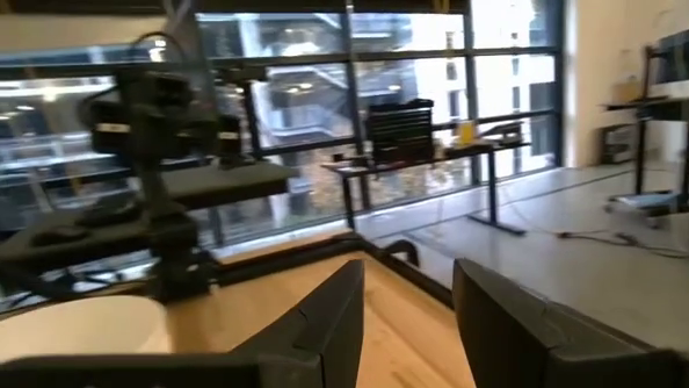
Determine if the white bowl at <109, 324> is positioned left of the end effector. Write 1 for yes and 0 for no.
1
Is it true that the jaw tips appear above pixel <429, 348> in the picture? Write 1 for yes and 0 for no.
1
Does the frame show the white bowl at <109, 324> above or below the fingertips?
below
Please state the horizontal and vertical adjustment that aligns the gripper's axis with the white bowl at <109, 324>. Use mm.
left 253 / down 158
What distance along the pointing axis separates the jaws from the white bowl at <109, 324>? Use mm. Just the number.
182
